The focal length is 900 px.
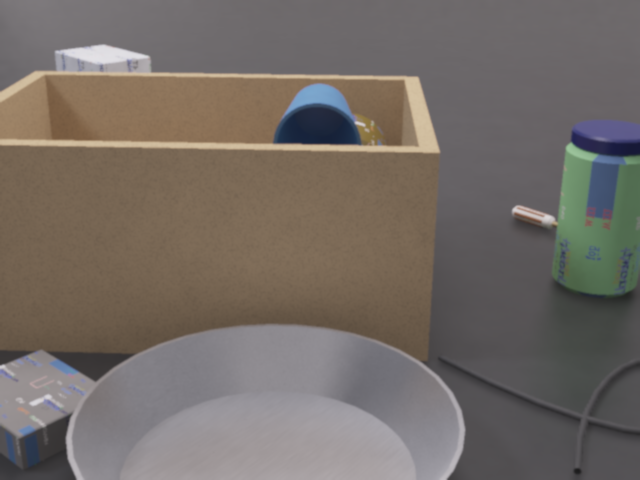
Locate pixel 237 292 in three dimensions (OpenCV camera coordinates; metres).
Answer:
(-0.063, 0.040, 0.687)

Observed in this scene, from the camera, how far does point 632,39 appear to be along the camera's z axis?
2.109m

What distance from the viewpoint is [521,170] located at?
116.1 centimetres

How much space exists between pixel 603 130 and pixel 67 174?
0.452 metres

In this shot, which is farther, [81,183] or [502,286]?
[502,286]

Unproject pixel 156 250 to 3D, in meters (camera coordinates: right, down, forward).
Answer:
(-0.123, 0.008, 0.676)

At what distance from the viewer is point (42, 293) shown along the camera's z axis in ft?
2.276

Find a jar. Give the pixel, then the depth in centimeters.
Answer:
(600, 210), 77.5 centimeters

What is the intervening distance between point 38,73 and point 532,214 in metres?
0.534

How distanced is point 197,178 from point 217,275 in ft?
0.257

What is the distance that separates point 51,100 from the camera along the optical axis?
889 mm

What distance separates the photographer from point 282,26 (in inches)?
88.90

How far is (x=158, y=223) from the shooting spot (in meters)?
0.668

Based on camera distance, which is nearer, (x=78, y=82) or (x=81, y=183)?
(x=81, y=183)

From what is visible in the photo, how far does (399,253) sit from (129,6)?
2.122 m

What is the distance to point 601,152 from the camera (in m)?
0.761

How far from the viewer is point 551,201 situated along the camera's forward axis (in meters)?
1.050

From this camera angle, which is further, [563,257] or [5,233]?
[563,257]
